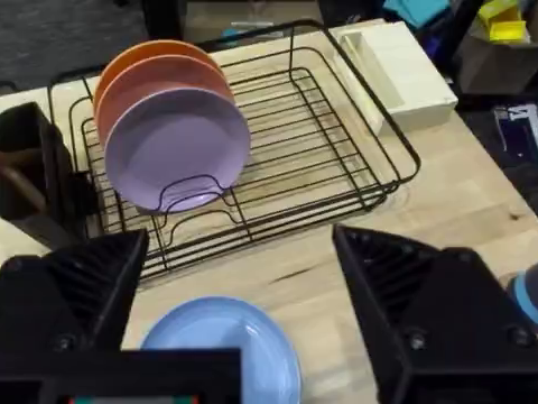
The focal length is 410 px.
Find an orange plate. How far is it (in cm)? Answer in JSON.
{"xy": [166, 72], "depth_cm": 48.2}
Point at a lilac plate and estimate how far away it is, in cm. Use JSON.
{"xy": [178, 139], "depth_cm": 49.6}
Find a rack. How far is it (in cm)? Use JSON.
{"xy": [313, 181], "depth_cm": 57.5}
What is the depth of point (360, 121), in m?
0.628
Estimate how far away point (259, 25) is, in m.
1.961
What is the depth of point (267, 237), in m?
0.529
